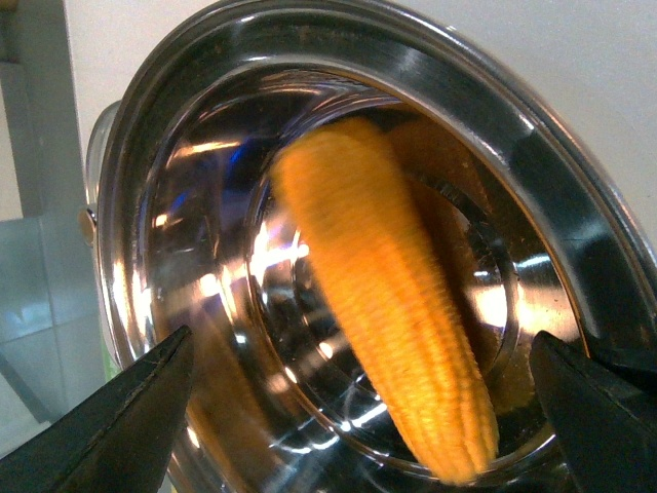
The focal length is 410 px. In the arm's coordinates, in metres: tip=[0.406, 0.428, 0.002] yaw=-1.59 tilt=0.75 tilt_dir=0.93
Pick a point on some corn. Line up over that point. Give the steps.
Corn: at (390, 309)
Spot straight below the gripper: (481, 285)
Error right in the picture ≈ -0.021 m
Error up in the picture ≈ -0.006 m
Picture right, in the arm's axes = (cos(yaw), sin(yaw)) = (cos(-1.59), sin(-1.59)) = (-0.019, -1.000)
Picture up, in the arm's axes = (-sin(yaw), cos(yaw)) = (1.000, -0.019)
Move = error right × picture right + error up × picture up = -0.021 × (-0.019, -1.000) + (-0.006) × (1.000, -0.019) = (-0.006, 0.021) m
Target = tip + move = (0.406, 0.428) + (-0.006, 0.021) = (0.400, 0.449) m
Length of the move = √((-0.006)² + 0.021²) = 0.022 m
Lined up before the move (within 0.02 m)? 0.022 ≥ 0.02, so no
